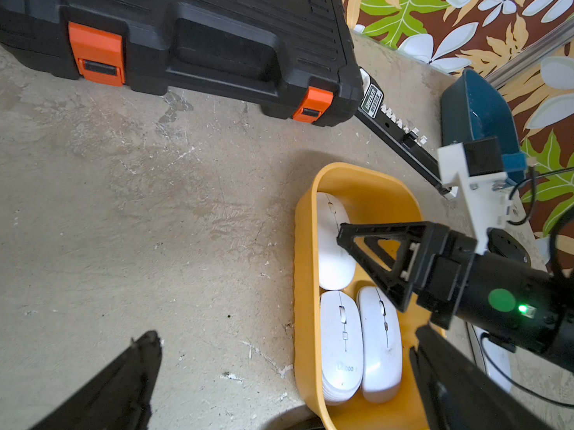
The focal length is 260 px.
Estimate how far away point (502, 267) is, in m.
0.197
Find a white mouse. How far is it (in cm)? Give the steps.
Position in the image: (336, 261)
Endpoints: (335, 197), (337, 289)
Apparent span = sqrt((337 - 335)**2 + (289 - 197)**2) = 92 px
Physical span ~ 10.4 cm
Depth = focal length * physical span / apparent span = 260 * 10.4 / 92 = 29.4 cm
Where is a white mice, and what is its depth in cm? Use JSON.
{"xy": [341, 336], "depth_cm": 26.4}
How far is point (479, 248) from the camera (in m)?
0.217
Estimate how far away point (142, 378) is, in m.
0.083
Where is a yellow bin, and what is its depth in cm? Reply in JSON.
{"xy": [377, 200], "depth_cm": 35.6}
